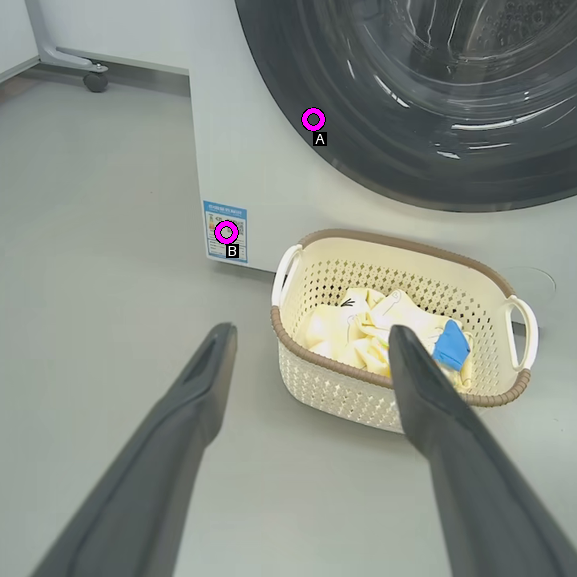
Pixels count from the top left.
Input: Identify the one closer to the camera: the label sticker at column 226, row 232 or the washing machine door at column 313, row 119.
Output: the washing machine door
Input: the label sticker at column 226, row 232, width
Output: 0.068 metres
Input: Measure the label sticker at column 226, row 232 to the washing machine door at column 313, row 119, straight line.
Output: 0.241 metres
